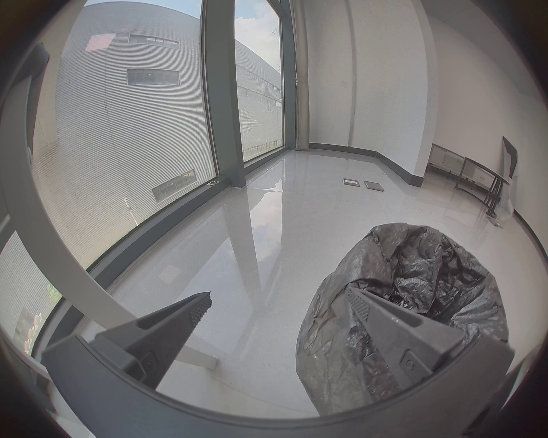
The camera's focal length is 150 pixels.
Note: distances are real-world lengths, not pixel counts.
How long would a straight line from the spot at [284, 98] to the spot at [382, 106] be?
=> 136.7 cm
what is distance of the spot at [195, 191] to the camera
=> 70.8 cm
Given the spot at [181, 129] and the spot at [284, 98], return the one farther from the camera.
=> the spot at [284, 98]
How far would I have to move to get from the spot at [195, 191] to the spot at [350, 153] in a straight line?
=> 212.3 cm
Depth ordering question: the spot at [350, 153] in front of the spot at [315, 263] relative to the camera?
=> no
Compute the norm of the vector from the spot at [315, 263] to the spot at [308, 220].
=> 21.2 cm
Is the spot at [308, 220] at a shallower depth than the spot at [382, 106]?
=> yes
